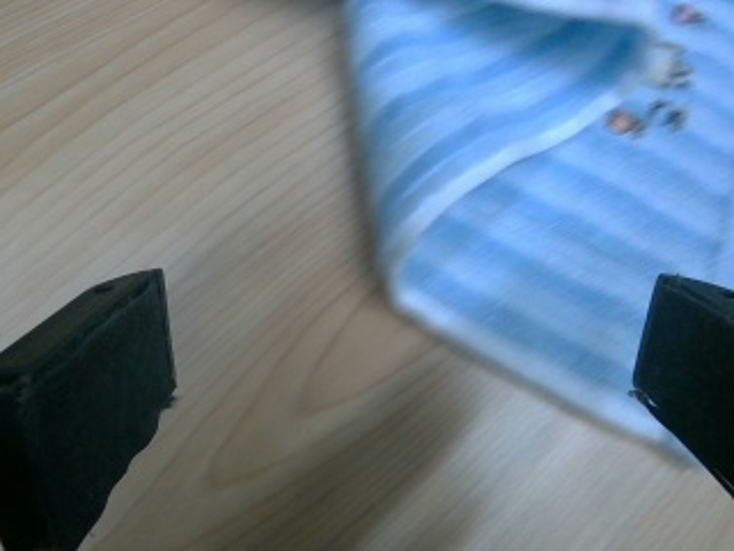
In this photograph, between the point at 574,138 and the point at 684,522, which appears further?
the point at 574,138

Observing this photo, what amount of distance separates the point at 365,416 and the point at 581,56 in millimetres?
140

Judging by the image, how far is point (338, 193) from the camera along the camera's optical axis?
15.1 centimetres

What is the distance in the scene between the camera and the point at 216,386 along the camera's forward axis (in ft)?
0.426

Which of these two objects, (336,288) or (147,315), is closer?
(147,315)

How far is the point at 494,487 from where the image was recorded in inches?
5.16

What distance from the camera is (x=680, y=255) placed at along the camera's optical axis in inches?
6.27

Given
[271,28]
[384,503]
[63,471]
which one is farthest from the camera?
[271,28]

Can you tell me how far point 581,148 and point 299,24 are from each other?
0.104 m

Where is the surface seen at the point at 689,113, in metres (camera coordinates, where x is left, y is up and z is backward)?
(-0.115, 0.058, -0.178)

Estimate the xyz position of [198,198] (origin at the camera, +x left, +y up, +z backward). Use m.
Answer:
(0.050, 0.023, -0.146)

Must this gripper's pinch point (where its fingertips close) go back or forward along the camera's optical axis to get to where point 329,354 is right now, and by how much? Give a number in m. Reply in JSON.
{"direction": "forward", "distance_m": 0.022}

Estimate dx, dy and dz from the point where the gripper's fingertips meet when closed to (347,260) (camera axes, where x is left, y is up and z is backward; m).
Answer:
(0.013, 0.012, -0.031)

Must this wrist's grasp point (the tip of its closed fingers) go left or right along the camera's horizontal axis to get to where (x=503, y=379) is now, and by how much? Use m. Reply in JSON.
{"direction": "right", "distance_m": 0.031}

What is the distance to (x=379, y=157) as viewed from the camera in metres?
0.145

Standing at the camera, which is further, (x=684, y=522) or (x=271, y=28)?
(x=271, y=28)

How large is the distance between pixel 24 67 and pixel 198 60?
0.053 meters

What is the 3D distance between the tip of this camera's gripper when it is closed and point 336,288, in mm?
33

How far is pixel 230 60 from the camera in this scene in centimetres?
16.2

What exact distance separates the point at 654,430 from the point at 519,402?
0.040m

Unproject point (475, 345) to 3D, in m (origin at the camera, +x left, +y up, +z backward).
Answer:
(-0.031, -0.020, -0.141)

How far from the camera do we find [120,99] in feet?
0.501

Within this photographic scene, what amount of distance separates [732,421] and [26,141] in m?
0.181

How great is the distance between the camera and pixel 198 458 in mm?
124

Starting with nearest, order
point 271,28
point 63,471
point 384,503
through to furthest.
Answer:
point 63,471
point 384,503
point 271,28

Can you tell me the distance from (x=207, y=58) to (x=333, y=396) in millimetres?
115

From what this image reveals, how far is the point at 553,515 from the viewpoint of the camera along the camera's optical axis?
0.131m
